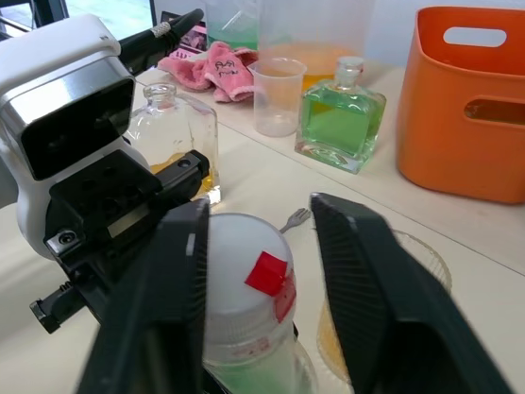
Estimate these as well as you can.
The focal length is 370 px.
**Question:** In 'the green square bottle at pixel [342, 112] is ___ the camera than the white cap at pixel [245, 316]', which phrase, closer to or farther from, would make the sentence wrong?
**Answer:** closer to

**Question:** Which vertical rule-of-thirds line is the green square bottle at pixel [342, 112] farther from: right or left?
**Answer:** left

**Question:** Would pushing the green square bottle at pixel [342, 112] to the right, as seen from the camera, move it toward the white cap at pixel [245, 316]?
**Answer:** no

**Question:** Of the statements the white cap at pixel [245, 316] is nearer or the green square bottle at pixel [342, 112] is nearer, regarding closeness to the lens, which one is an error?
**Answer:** the green square bottle is nearer

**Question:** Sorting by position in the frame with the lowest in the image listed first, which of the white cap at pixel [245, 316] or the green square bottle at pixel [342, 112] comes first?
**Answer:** the white cap

